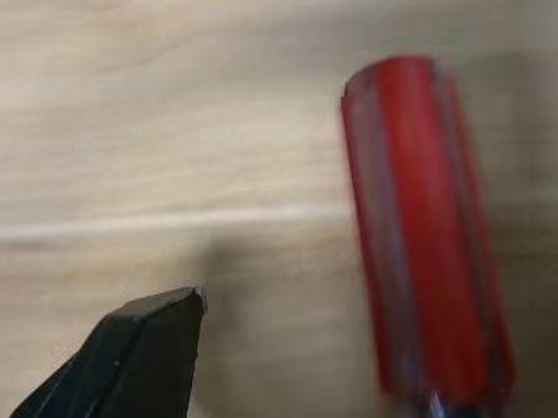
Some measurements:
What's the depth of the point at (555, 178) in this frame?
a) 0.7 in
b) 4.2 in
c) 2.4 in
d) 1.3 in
b
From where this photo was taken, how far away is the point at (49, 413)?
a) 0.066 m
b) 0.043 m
a
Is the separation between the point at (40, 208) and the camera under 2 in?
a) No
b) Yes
a
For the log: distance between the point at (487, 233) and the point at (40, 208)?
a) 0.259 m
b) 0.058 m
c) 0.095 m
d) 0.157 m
c
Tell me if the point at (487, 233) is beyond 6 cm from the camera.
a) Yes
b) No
a
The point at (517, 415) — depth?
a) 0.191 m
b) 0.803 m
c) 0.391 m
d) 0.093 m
d
